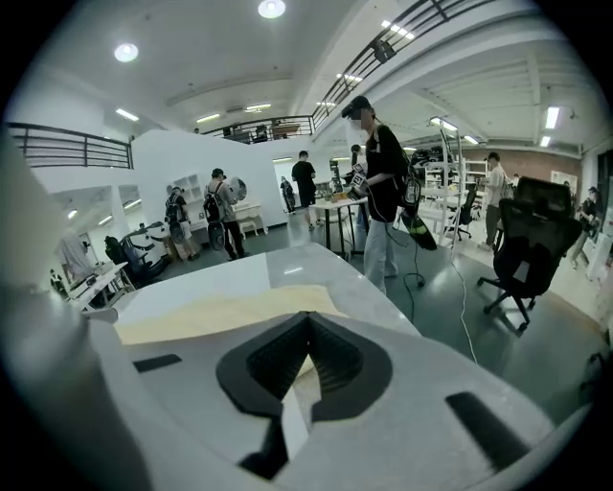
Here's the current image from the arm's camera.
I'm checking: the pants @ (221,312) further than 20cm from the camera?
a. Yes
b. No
a
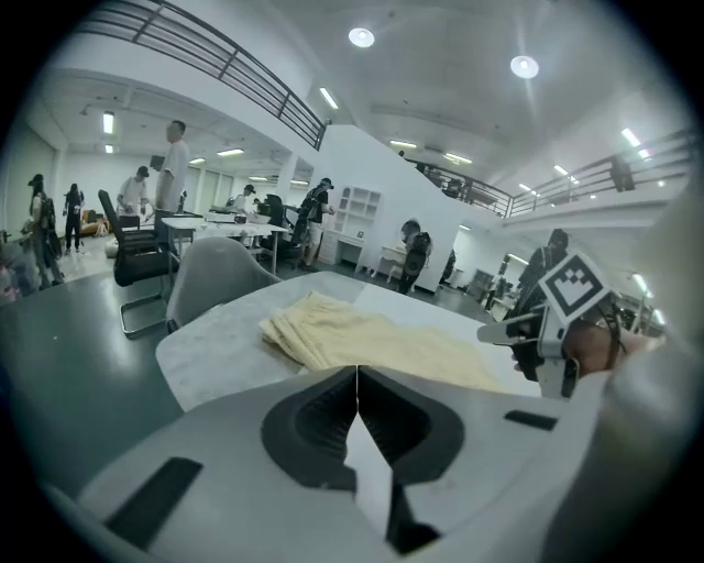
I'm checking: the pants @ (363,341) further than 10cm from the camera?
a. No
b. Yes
b
